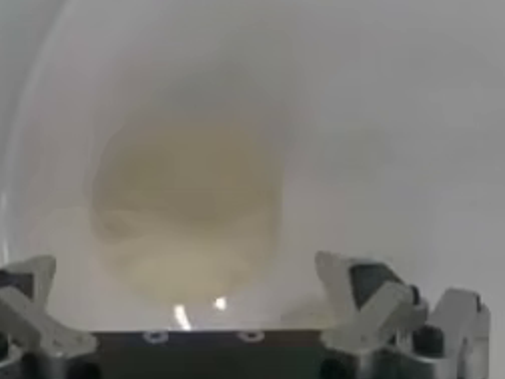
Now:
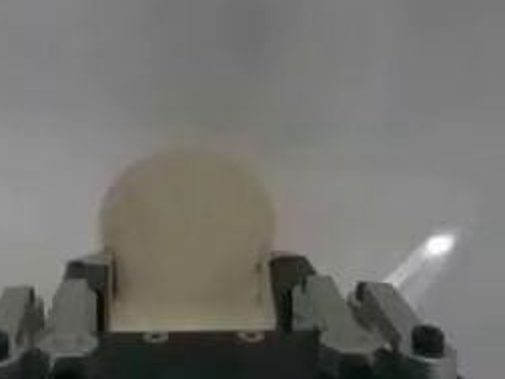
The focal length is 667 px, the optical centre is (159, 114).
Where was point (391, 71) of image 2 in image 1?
out of view
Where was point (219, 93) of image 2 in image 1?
[433, 262]
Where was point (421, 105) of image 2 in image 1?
out of view
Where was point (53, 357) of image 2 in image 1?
on the gripper
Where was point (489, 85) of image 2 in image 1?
out of view
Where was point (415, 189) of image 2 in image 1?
out of view
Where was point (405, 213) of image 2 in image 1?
out of view
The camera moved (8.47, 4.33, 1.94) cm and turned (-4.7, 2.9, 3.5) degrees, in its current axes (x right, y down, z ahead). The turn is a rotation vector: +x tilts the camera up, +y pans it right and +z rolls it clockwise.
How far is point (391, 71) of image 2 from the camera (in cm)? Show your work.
In image 1: out of view, so can't triangulate
Depth ≈ 29.8 cm
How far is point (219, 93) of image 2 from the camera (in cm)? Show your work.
In image 1: (433, 262)
Lens distortion: small
Without the rotation = (433, 262) rotated by (4.7, -2.9, -3.5) degrees = (397, 188)
Shift in x = 397 - 219 = 178 px
Pixels from centre = 397 - 159 = 238 px
Depth = (focal length × move right - pixels from centre × move ahead) / shift = (667 × 8.47 - 238 × 1.94) / 178 = (5649.49 - 461.72) / 178 = 5187.77 / 178 = 29.1 cm
